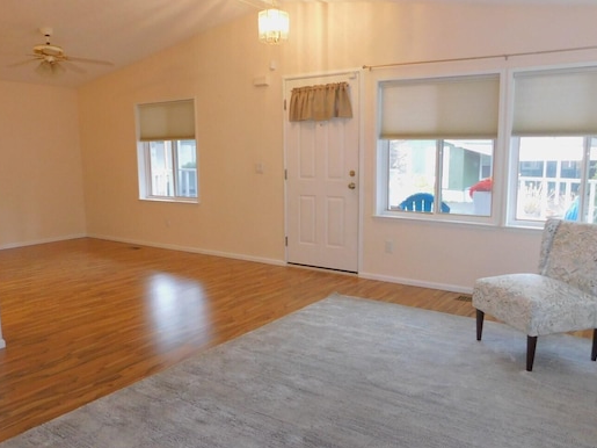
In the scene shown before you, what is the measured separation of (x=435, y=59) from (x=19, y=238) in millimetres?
6478

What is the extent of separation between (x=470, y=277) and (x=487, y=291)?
1.43 metres

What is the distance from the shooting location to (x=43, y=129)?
746cm

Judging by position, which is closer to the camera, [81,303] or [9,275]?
[81,303]

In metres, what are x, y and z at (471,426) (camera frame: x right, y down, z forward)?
(0.84, 0.98, 2.21)

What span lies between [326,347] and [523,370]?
49.2 inches

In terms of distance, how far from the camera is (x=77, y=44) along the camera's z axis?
19.6 ft

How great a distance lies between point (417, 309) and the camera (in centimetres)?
399

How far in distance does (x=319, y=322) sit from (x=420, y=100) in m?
2.43

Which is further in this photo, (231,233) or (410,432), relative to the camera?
(231,233)

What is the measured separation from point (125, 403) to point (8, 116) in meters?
6.14

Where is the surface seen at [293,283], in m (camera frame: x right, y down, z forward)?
(-0.05, 0.63, 4.93)

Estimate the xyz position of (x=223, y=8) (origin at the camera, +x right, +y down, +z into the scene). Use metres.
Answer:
(-0.85, -2.44, 5.39)

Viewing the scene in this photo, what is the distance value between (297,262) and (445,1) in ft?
10.4

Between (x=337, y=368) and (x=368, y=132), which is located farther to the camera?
(x=368, y=132)

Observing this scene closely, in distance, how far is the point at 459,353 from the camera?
3.05 m

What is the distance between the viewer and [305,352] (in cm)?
313

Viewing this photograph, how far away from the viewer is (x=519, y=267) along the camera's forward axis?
4190mm

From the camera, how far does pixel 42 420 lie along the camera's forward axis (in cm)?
238

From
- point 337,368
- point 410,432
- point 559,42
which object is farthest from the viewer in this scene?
point 559,42

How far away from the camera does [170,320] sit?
382cm

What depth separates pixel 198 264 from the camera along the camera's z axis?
19.4 ft

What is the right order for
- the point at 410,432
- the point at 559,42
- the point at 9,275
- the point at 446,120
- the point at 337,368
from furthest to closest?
the point at 9,275 → the point at 446,120 → the point at 559,42 → the point at 337,368 → the point at 410,432
